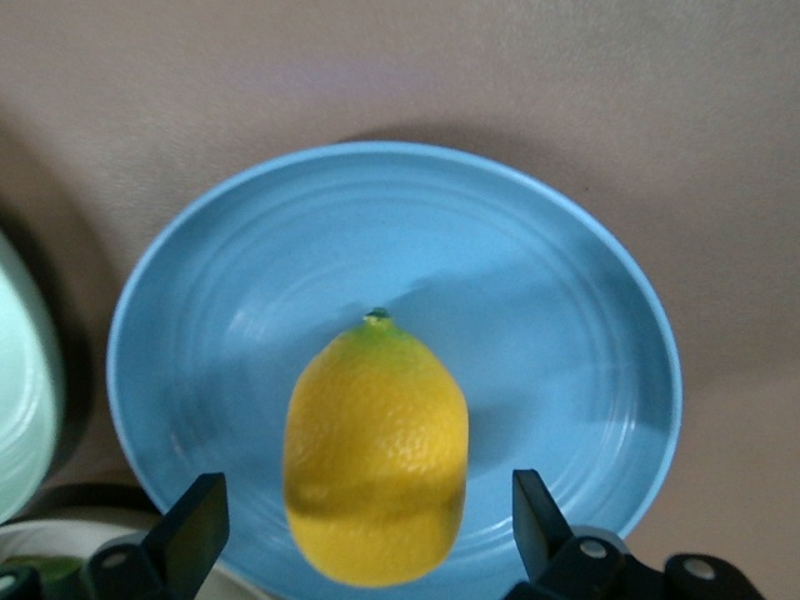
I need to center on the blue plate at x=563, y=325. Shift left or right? right
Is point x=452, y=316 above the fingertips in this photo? yes
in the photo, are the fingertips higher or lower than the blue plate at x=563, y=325 lower
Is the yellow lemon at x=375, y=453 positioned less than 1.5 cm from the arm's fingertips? no
